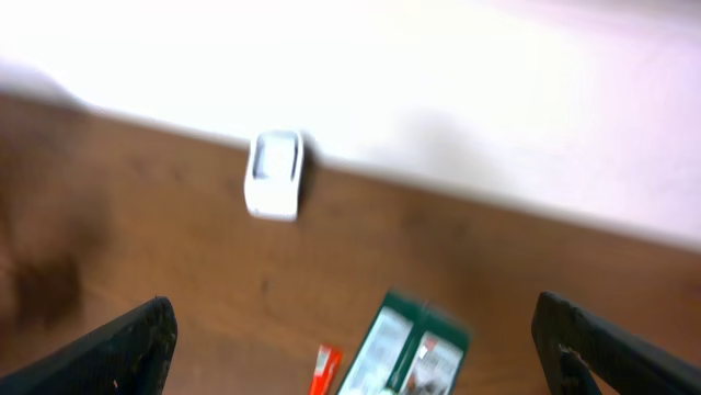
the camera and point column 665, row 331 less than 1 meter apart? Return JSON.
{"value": true}
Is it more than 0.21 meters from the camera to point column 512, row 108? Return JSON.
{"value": true}
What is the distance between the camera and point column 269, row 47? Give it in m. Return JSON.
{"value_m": 0.526}
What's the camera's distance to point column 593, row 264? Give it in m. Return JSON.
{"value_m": 0.613}
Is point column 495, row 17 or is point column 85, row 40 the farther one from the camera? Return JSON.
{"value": "point column 85, row 40"}
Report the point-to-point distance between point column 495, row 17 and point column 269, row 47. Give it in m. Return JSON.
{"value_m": 0.310}
